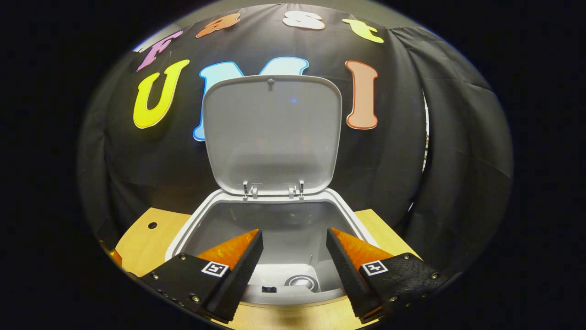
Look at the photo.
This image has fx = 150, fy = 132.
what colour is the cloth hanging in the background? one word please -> black
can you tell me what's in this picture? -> a gripper with two orange-tipped fingers reaches towards a grey container with its lid up, in front of a dark cloth with colourful letters on it.
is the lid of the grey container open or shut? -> it's open
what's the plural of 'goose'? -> it's 'geese'
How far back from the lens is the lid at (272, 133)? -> 18.6 cm.
